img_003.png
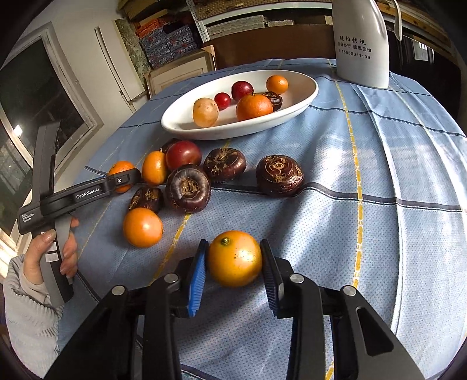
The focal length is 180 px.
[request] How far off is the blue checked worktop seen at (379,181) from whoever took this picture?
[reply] 131 millimetres.
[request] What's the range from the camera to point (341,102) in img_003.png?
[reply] 227 millimetres.
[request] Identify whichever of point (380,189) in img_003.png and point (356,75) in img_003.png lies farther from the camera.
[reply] Point (356,75) in img_003.png.
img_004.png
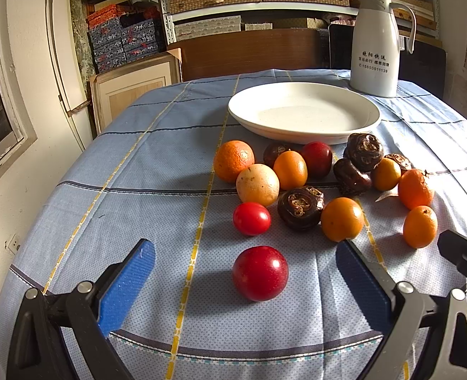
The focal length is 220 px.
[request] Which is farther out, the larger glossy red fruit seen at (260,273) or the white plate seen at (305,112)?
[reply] The white plate.
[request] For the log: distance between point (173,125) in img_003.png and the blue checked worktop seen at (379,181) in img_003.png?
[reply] 281 millimetres.
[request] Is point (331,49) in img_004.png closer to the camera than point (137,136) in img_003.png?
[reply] No.
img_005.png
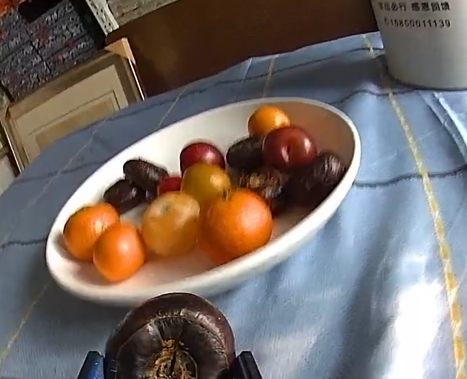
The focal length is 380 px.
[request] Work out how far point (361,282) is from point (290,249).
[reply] 44 millimetres.
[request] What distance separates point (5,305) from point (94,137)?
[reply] 385 millimetres.
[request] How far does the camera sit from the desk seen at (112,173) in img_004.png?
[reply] 298 millimetres.
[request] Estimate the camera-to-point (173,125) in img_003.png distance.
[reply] 252 millimetres.
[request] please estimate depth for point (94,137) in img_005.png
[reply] 628 millimetres.
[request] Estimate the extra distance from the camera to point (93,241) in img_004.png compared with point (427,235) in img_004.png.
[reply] 75 millimetres.
